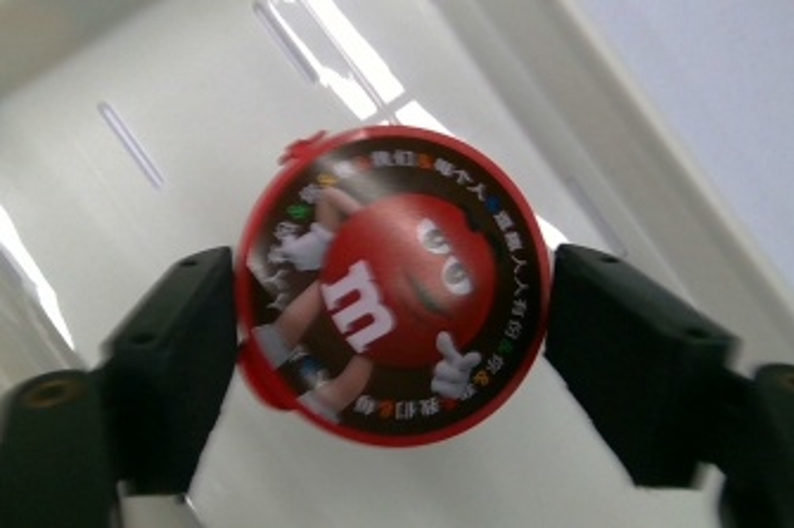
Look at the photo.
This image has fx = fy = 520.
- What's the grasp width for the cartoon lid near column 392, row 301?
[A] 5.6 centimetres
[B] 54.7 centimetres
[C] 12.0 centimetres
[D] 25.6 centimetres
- [A] 5.6 centimetres
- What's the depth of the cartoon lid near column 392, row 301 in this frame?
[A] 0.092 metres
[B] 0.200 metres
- [A] 0.092 metres
